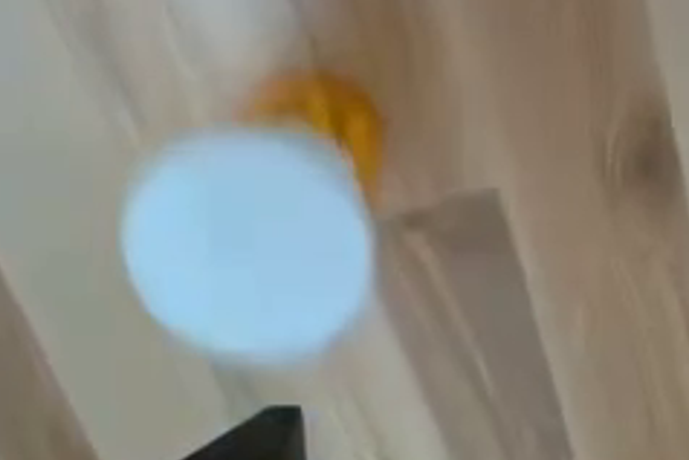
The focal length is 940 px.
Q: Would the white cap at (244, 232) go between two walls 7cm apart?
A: Yep
